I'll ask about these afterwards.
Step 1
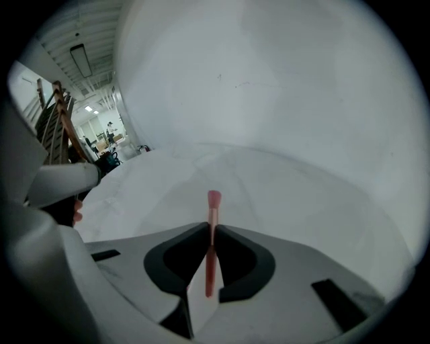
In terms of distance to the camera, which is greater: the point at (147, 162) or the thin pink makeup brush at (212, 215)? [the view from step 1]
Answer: the point at (147, 162)
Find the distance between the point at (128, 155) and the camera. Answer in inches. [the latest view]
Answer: 91.1 inches
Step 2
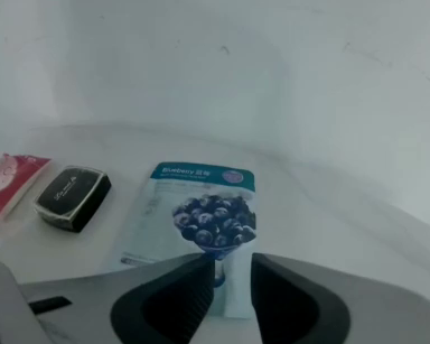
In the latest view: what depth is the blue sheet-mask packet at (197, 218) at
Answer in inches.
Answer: 5.8 inches
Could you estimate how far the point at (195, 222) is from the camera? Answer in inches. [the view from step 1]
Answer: 5.9 inches
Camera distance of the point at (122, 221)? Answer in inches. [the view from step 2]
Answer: 5.7 inches
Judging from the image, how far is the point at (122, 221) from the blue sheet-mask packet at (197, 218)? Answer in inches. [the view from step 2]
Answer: 2.7 inches
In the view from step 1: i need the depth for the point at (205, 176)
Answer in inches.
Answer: 9.0 inches
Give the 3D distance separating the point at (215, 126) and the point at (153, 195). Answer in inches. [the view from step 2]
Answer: 5.2 inches
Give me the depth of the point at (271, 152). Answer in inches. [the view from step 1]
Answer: 10.5 inches
